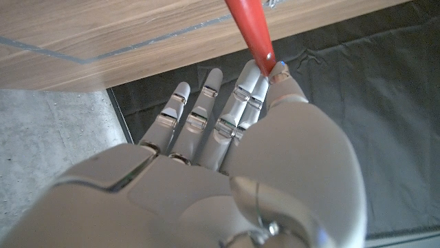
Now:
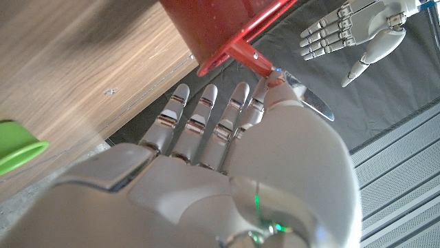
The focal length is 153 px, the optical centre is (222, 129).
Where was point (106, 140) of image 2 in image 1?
[109, 91]
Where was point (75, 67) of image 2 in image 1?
out of view
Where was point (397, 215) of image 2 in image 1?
out of view
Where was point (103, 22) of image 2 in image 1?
out of view
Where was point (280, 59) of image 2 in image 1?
[347, 81]
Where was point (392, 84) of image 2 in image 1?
out of view
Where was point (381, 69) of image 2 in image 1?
out of view
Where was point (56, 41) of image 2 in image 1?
out of view
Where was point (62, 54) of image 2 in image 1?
out of view
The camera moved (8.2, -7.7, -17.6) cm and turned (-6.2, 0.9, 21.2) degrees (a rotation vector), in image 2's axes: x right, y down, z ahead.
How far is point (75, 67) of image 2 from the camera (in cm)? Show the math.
Match in image 1: out of view, so can't triangulate
Depth by eye ≈ 15.3 cm
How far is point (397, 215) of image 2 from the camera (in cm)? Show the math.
Match in image 1: out of view, so can't triangulate
Depth by eye ≈ 113.8 cm
